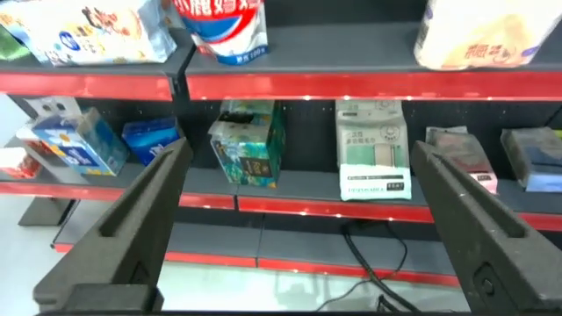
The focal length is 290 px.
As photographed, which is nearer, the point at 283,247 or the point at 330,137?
the point at 330,137

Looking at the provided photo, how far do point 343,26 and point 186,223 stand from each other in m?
0.86

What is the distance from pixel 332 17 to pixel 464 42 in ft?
0.79

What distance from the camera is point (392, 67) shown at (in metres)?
0.43

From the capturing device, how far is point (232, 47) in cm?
45.0

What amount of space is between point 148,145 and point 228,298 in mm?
688

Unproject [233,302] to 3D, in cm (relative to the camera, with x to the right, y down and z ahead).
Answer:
(-18.7, 53.7, 110.6)

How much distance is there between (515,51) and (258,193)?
0.57m

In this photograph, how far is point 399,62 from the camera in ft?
1.43

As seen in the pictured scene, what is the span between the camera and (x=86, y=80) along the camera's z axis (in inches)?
19.08

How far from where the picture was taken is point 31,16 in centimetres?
42.9

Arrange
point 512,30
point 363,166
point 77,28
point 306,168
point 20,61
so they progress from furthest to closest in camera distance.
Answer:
point 306,168 → point 363,166 → point 20,61 → point 77,28 → point 512,30

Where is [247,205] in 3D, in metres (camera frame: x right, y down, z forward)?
(-0.091, 0.115, 0.763)

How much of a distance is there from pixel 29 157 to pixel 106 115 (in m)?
0.24

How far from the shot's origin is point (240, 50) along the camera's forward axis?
45.5cm

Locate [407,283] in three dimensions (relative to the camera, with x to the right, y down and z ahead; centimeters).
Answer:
(47.5, 45.5, 108.8)

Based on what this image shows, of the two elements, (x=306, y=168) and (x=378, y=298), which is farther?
(x=378, y=298)

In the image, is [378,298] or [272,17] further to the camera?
[378,298]

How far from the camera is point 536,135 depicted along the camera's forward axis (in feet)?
2.52

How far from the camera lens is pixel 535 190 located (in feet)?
2.39

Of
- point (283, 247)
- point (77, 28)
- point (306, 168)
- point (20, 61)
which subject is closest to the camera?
point (77, 28)

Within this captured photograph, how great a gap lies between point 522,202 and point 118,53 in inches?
36.95

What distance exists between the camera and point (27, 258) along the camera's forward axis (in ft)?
3.91
